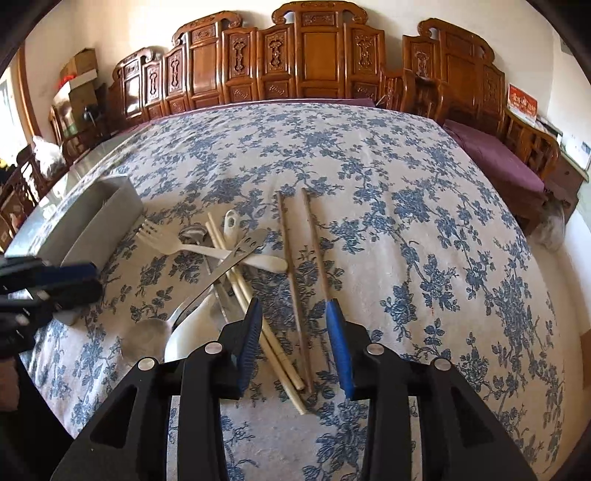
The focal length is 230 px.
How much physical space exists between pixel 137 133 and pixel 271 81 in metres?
0.803

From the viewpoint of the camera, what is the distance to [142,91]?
1.106m

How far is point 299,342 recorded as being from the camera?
5.91 inches

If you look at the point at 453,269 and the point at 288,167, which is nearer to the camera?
the point at 453,269

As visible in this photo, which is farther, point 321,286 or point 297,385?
point 321,286

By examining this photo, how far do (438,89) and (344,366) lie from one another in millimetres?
847

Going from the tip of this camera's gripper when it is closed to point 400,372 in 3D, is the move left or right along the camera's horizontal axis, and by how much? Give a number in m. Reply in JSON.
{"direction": "right", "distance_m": 0.034}

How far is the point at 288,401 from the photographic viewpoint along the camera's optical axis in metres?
0.123

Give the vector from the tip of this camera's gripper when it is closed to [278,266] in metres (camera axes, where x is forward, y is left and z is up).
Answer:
(0.056, 0.014, 0.023)

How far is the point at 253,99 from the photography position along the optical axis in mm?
1102

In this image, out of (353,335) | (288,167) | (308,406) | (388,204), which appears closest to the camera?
(353,335)

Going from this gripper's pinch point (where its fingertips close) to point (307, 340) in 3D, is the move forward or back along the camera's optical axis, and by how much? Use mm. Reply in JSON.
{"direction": "forward", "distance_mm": 22}

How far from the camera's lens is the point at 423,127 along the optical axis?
44.0 centimetres

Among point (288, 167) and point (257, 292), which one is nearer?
point (257, 292)

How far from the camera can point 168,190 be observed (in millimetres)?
294

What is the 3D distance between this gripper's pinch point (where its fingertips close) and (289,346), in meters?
0.037

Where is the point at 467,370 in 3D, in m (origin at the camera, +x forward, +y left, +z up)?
(0.117, -0.133, -0.092)

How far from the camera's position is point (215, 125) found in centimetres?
47.8

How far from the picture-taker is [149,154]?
0.417m

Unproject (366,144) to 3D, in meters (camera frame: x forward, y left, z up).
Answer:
(0.351, -0.125, 0.182)

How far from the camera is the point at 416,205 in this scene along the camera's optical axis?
0.785 ft

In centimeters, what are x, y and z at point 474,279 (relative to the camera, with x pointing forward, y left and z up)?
(16.8, -17.4, -2.9)

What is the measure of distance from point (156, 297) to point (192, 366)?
14.5 cm

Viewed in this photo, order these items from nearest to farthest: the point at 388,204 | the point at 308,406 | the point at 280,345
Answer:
the point at 308,406 < the point at 280,345 < the point at 388,204

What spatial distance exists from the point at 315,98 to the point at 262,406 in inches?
51.64

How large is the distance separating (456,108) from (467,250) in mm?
1261

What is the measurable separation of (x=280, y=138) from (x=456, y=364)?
40.9 cm
